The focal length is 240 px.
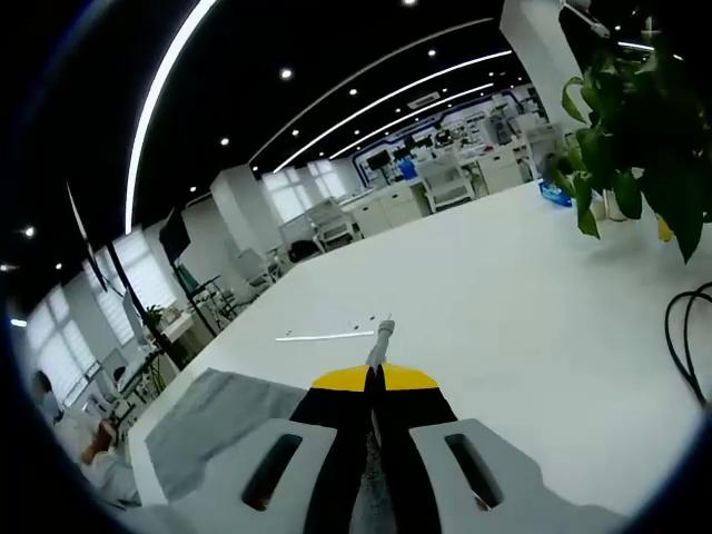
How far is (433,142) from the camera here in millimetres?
5179

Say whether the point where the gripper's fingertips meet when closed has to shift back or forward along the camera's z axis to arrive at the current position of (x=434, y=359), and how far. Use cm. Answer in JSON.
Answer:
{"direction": "forward", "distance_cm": 13.7}

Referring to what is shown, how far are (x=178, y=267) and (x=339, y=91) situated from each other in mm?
3967

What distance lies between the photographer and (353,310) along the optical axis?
0.483 m

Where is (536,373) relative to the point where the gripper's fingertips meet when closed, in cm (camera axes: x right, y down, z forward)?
(15.5, 5.7, 4.1)

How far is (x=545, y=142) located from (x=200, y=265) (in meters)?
5.793

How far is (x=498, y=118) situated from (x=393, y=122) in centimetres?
366.8

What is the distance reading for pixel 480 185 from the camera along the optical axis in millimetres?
2246

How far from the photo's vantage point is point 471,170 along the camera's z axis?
224.7 centimetres

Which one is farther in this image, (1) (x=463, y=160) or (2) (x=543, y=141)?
(1) (x=463, y=160)

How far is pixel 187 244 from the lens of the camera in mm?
1488

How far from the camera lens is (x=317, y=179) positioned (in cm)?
597.1

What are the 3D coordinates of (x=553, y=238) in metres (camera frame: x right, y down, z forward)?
(0.345, -0.039, 0.339)

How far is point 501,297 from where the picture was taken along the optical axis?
299 mm

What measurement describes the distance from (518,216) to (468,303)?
12.81 inches

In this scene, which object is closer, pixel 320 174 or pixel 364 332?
pixel 364 332

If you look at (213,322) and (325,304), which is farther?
(213,322)

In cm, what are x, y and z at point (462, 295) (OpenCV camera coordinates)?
(15.0, 5.7, 35.4)

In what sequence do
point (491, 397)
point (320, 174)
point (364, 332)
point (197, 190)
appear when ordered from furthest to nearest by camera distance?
point (320, 174), point (197, 190), point (364, 332), point (491, 397)

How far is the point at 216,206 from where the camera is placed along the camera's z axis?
4502mm

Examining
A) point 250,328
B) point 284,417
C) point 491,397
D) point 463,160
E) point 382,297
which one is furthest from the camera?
point 463,160

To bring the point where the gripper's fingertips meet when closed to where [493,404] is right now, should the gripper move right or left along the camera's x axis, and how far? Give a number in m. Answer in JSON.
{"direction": "right", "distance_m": 0.107}

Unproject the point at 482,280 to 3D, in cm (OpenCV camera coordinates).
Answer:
(18.9, 3.5, 36.0)

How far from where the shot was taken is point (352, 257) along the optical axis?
2.811 feet

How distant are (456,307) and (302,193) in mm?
6252

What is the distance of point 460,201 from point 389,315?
2256 millimetres

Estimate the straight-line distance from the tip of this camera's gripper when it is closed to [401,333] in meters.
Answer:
0.226
